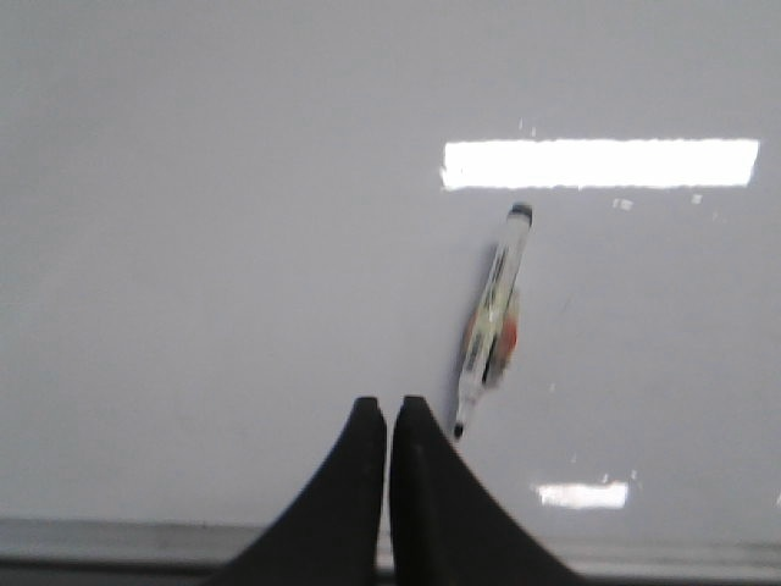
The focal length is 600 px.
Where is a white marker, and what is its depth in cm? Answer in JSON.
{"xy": [489, 344], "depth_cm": 33.5}
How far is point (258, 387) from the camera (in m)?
0.348
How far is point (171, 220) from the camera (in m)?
0.383
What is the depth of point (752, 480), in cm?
34.0
